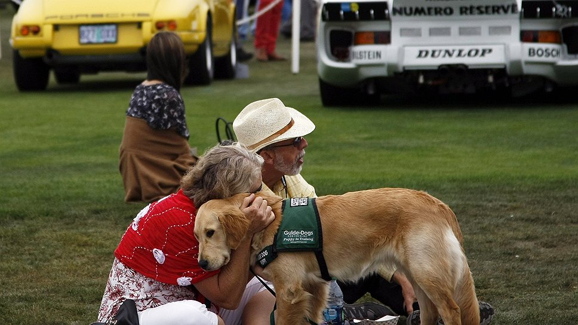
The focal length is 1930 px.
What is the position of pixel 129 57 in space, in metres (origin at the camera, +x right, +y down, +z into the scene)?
(-1.87, -1.23, 22.66)

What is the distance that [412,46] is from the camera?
1845 cm

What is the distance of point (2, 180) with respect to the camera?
14445 millimetres

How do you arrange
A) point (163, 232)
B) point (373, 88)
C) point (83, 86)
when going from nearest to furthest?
point (163, 232) < point (373, 88) < point (83, 86)

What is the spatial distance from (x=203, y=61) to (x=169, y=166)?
11.7 m

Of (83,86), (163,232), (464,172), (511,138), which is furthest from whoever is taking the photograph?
(83,86)

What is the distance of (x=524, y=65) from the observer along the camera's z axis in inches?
716

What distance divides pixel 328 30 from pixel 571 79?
2443 mm

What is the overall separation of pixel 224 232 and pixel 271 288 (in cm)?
119

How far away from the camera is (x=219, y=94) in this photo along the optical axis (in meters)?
23.7

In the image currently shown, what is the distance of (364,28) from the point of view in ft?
61.6

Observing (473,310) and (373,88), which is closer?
(473,310)

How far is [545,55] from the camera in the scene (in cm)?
1820

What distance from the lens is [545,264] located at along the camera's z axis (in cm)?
976

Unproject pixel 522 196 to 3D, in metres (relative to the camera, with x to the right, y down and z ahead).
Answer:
(1.52, 0.22, 12.62)

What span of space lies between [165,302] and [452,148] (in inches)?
356

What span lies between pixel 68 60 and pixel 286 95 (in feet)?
8.54

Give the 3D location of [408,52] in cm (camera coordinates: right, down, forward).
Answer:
(113, -105, 1842)

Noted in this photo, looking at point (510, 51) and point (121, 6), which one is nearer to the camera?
point (510, 51)

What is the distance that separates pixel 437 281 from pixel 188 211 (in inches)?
36.3

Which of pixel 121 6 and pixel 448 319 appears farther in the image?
pixel 121 6

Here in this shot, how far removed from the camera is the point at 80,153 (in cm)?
1652

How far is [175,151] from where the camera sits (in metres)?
13.1
